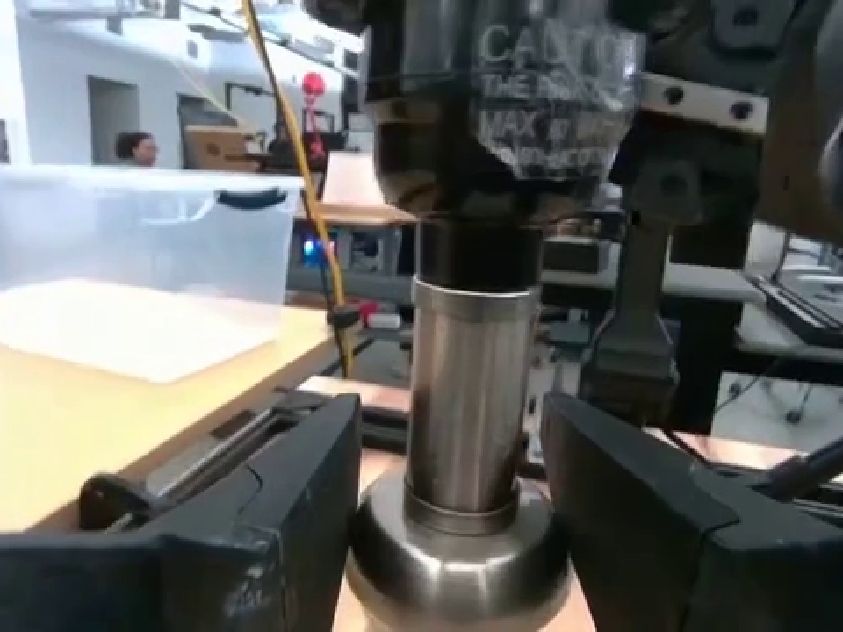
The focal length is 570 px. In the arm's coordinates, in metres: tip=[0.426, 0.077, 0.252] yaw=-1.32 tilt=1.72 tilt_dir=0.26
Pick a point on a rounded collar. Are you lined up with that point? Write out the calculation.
Rounded collar: pixel (453, 548)
Going straight down, the gripper lands: below the picture
Offset right in the picture ≈ -0.003 m
Offset up in the picture ≈ -0.026 m (measured in the arm's xy plane; from this camera angle, the point appears above the landing spot)
Picture right, in the arm's axes = (cos(yaw), sin(yaw)) = (cos(-1.32), sin(-1.32)) = (0.248, -0.969)
Picture up, in the arm's axes = (-sin(yaw), cos(yaw)) = (0.969, 0.248)
Move = offset right × picture right + offset up × picture up = -0.003 × (0.248, -0.969) + (-0.026) × (0.969, 0.248) = (-0.026, -0.004) m
Target = tip + move = (0.426, 0.077) + (-0.026, -0.004) = (0.400, 0.073) m
Length of the move = √((-0.026)² + (-0.004)²) = 0.026 m
Lined up (within 0.02 m)? 0.026 ≥ 0.02, so no
